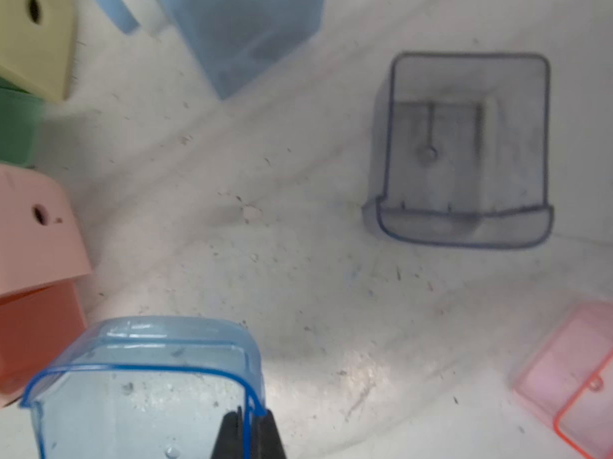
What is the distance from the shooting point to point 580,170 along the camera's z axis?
0.515ft

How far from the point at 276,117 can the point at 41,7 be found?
102 millimetres

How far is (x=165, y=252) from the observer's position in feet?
0.478

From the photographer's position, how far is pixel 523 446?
157 millimetres

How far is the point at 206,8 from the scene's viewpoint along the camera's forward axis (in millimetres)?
85

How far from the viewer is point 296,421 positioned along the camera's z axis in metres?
0.150

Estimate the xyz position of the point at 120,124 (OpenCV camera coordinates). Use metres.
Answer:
(-0.087, -0.046, 0.144)

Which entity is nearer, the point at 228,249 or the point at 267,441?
the point at 267,441

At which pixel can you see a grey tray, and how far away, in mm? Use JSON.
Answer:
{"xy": [458, 154], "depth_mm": 153}

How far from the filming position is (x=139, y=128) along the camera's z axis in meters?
0.145

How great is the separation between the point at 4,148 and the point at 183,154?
87mm

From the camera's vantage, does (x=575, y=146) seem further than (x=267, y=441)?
Yes

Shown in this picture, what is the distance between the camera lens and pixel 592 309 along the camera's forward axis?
158 mm

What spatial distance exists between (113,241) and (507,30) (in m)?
0.189

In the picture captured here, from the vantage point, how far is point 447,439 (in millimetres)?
155

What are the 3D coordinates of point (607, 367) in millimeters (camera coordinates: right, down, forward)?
(119, 52, 158)

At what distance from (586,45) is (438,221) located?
0.280 ft

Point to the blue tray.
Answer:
(140, 404)
